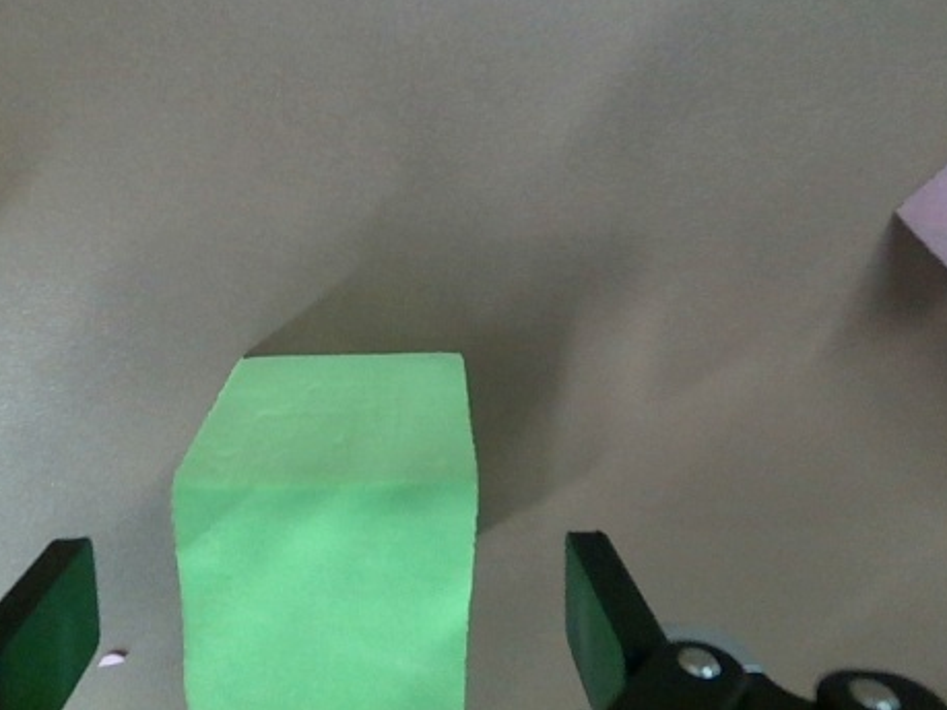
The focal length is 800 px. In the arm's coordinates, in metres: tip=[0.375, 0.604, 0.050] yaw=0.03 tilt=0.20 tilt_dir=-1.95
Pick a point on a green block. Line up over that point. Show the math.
Green block: at (324, 529)
Where the gripper would land: (333, 545)
Gap right in the image: about 0.000 m
Gap up in the image: about 0.014 m
Image right, in the arm's axes = (cos(yaw), sin(yaw)) = (cos(0.03), sin(0.03)) = (1.000, 0.030)
Image up, in the arm's axes = (-sin(yaw), cos(yaw)) = (-0.030, 1.000)
Move = gap right * image right + gap up * image up = 0.000 * (1.000, 0.030) + 0.014 * (-0.030, 1.000) = (0.000, 0.014) m
Goal = tip + move = (0.375, 0.604) + (0.000, 0.014) = (0.375, 0.618) m
Distance to move = sqrt(0.000^2 + 0.014^2) = 0.014 m
Already lined up (within 0.02 m)? 0.014 < 0.02, so yes
